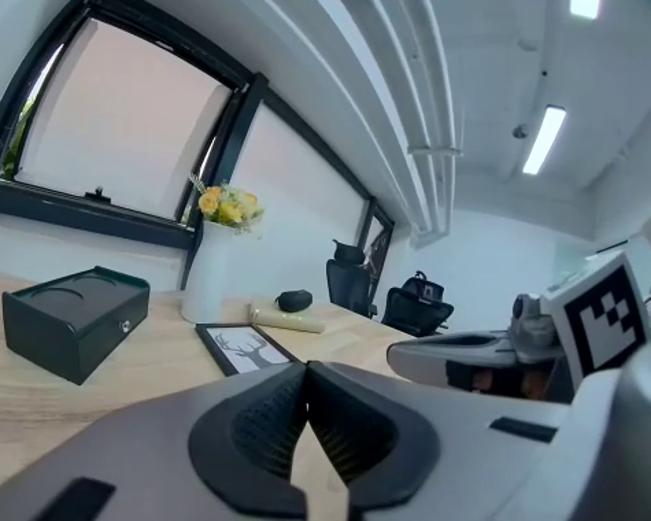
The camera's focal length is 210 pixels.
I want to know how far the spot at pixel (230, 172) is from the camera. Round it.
Around 85 cm.

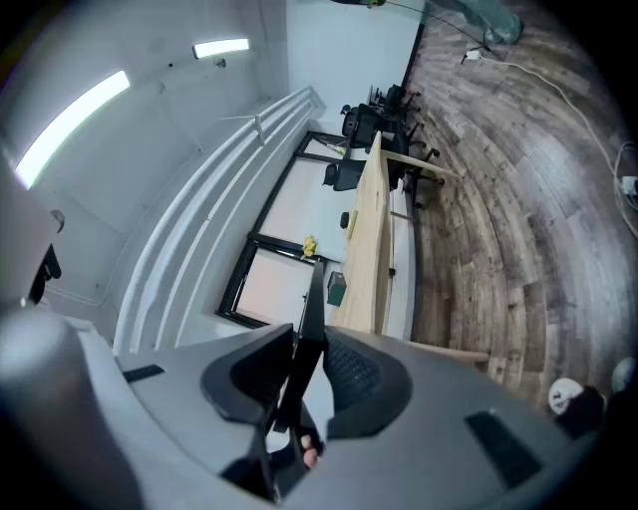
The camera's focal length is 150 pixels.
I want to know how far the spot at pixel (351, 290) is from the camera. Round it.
Around 72 cm.

